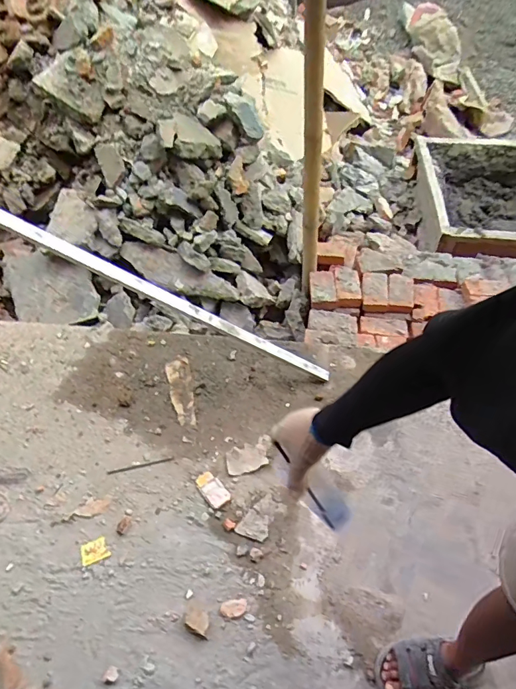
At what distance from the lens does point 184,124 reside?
1920 millimetres

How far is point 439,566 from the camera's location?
49.36 inches

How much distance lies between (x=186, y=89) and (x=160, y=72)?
0.417 ft

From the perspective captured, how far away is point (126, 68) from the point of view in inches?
72.83

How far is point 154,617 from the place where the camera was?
1197 mm

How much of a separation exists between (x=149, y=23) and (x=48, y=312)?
57.05 inches

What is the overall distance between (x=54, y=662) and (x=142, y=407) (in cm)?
74.6

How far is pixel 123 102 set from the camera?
6.075 feet

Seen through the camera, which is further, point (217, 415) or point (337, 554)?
point (217, 415)

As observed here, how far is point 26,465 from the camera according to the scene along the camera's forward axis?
147.6cm

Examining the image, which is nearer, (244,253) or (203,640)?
(203,640)

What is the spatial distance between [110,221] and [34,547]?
4.108 feet

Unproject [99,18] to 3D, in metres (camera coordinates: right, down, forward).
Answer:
(-0.698, -1.438, 1.996)

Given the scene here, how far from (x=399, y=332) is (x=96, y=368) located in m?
1.218

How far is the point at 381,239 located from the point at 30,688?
2327 millimetres

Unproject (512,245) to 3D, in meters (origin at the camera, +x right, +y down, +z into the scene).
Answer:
(1.191, -0.464, 2.118)

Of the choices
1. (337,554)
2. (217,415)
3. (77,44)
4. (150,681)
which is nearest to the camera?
(150,681)

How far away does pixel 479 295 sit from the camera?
6.449 feet

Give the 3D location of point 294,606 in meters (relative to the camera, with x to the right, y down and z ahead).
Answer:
(0.098, 0.698, 1.207)

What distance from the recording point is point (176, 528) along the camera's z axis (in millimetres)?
1343

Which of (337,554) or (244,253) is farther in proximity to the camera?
(244,253)

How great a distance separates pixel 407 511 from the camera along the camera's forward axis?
135.8 cm

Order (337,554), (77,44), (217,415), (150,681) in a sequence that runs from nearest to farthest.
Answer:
1. (150,681)
2. (337,554)
3. (217,415)
4. (77,44)
